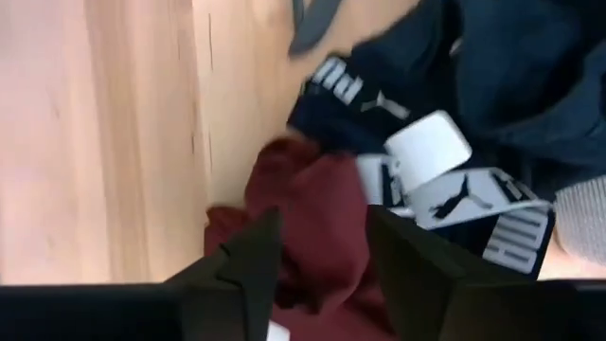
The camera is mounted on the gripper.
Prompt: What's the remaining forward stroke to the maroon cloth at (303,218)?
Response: 26mm.

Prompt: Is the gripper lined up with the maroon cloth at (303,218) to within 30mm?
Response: Yes.

